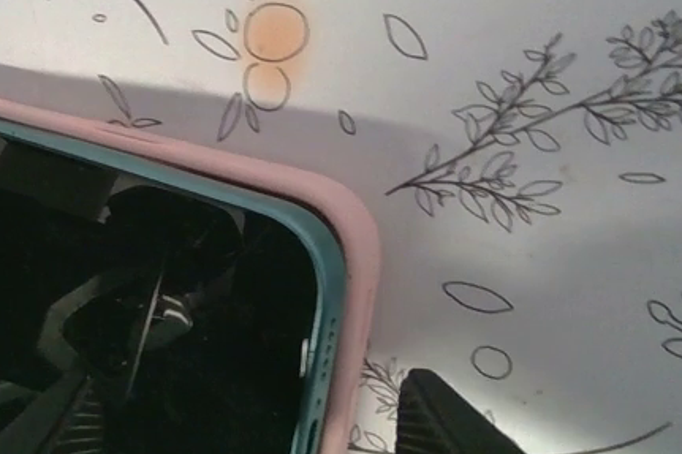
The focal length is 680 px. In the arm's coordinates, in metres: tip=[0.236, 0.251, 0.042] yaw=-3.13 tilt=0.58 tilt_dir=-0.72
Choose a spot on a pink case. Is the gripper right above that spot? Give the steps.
Pink case: at (296, 184)
Going straight down, the gripper lands at: (300, 378)
Error right in the image ≈ -0.005 m
Error up in the image ≈ 0.031 m
Image right, in the arm's axes = (cos(yaw), sin(yaw)) = (cos(-3.13), sin(-3.13)) = (-1.000, -0.012)
Image up, in the arm's axes = (-sin(yaw), cos(yaw)) = (0.012, -1.000)
Move = error right × image right + error up × image up = -0.005 × (-1.000, -0.012) + 0.031 × (0.012, -1.000) = (0.005, -0.031) m
Goal = tip + move = (0.236, 0.251) + (0.005, -0.031) = (0.241, 0.220) m
Length of the move = √(0.005² + (-0.031)²) = 0.031 m
Lined up (within 0.02 m)? 0.031 ≥ 0.02, so no
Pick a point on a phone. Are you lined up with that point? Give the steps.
Phone: at (250, 301)
Going straight down, the gripper lands at: (300, 378)
Error right in the image ≈ -0.008 m
Error up in the image ≈ 0.012 m
Image right, in the arm's axes = (cos(yaw), sin(yaw)) = (cos(-3.13), sin(-3.13)) = (-1.000, -0.012)
Image up, in the arm's axes = (-sin(yaw), cos(yaw)) = (0.012, -1.000)
Move = error right × image right + error up × image up = -0.008 × (-1.000, -0.012) + 0.012 × (0.012, -1.000) = (0.008, -0.012) m
Goal = tip + move = (0.236, 0.251) + (0.008, -0.012) = (0.244, 0.239) m
Length of the move = √(0.008² + (-0.012)²) = 0.014 m
Lined up (within 0.02 m)? 0.014 < 0.02, so yes
